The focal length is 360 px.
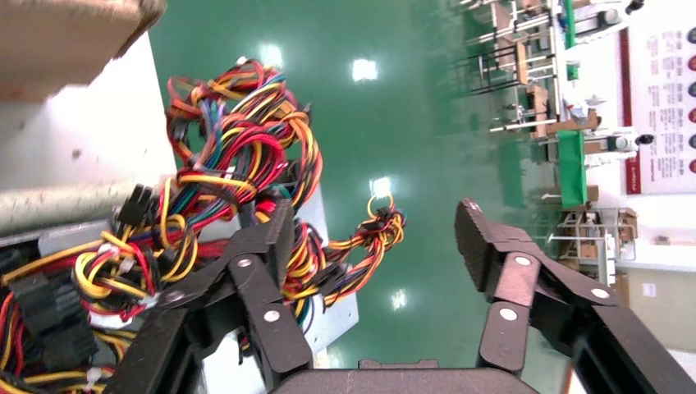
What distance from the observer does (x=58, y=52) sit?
11.23 inches

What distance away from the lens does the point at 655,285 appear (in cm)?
718.1

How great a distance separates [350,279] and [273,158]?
6.77 inches

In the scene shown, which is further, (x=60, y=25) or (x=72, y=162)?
(x=72, y=162)

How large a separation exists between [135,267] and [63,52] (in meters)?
0.23

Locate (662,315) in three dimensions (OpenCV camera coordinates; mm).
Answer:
(6282, 2304, 7129)

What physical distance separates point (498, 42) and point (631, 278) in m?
6.10

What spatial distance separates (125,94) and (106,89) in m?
0.02

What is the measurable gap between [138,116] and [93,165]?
0.09 m

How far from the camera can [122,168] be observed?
452mm

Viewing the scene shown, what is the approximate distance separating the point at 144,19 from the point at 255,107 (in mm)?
107

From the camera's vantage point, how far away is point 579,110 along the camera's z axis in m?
4.32

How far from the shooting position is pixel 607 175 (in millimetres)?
7981

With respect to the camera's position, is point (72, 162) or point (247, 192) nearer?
point (247, 192)

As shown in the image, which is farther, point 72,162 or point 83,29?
point 72,162

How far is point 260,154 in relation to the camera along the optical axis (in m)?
0.25

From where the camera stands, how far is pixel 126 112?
46.0 cm

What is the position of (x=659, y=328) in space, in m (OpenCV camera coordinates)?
(6.246, 2.581, 7.164)

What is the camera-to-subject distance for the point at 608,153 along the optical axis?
24.755ft

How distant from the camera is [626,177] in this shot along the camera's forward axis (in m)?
7.82

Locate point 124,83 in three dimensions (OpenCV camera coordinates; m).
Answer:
(-0.290, -0.151, 0.456)
